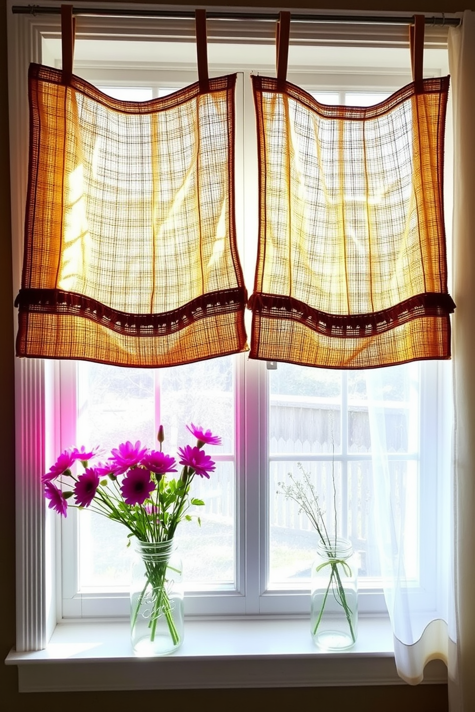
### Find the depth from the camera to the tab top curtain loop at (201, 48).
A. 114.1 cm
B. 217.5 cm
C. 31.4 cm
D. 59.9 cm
A.

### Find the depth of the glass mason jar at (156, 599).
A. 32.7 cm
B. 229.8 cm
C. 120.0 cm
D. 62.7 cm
C.

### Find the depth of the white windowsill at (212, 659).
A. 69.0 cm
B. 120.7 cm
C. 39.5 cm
B.

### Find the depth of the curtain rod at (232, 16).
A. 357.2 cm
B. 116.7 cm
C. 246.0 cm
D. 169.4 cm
B.

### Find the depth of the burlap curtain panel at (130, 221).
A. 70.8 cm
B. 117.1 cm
B.

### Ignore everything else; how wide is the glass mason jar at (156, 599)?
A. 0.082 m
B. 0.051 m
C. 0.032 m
A.

